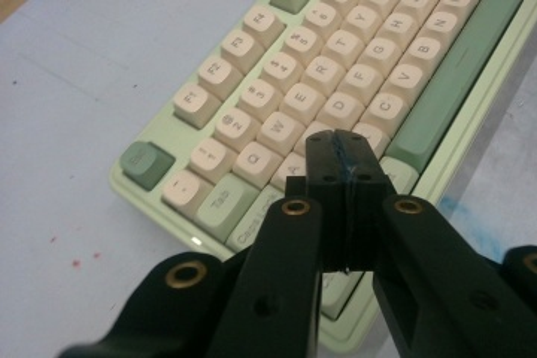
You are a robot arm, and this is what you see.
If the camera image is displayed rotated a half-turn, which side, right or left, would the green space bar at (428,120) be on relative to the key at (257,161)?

Left.

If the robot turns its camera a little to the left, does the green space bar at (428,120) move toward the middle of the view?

No.

